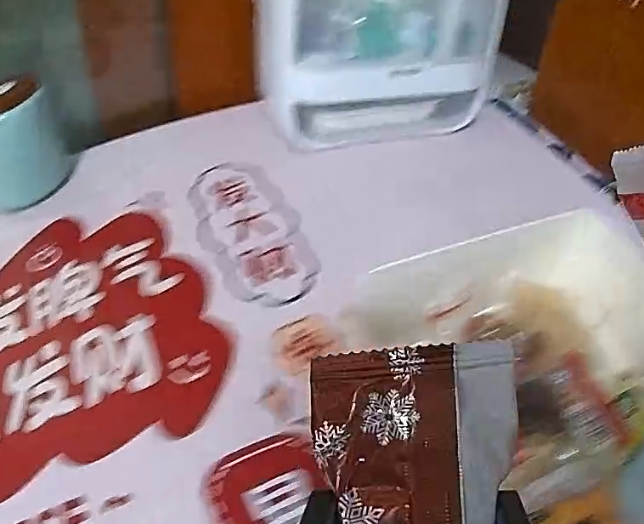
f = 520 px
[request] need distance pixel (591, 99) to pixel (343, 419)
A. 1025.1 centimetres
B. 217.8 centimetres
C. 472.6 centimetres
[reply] B
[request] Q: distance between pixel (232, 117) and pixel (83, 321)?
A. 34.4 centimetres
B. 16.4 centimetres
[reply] A
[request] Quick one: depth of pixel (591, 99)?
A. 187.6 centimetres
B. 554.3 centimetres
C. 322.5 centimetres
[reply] A
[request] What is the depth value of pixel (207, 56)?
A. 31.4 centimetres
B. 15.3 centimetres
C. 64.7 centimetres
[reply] C
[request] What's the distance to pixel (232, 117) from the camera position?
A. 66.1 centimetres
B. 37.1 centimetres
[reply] A
